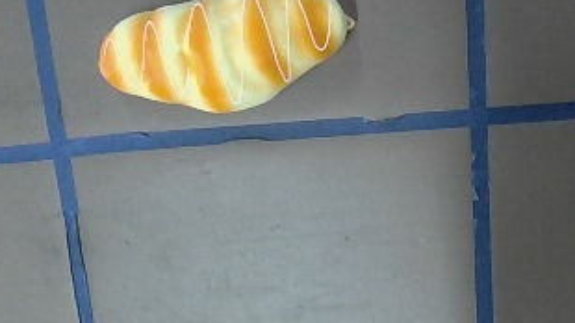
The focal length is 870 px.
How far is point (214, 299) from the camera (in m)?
0.518
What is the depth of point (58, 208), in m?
0.507
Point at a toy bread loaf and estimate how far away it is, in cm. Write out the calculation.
Pixel: (217, 52)
Edges: (109, 83), (347, 18)
Size in pixels = sqrt((347 - 109)**2 + (83 - 18)**2) = 247 px
True size ~ 13.2 cm
Distance = focal length * true size / size in pixels = 870 * 13.2 / 247 = 46.5 cm
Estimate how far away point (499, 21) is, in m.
0.468
